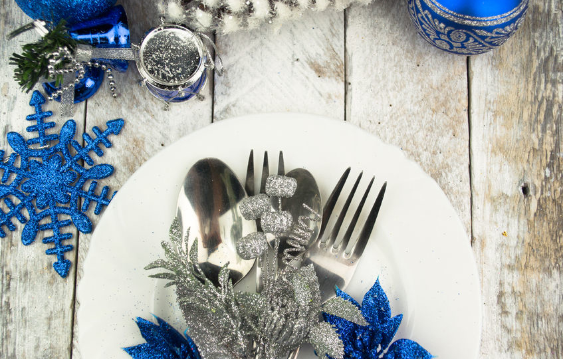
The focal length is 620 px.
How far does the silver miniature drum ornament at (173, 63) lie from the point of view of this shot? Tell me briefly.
I'd say 0.354 m.
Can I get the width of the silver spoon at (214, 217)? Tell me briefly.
0.042 m, roughly.
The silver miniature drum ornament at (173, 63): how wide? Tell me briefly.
My estimate is 0.041 m.
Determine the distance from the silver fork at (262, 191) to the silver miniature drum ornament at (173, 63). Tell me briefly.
0.090 m or so.
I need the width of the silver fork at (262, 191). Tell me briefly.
I'd estimate 0.017 m.
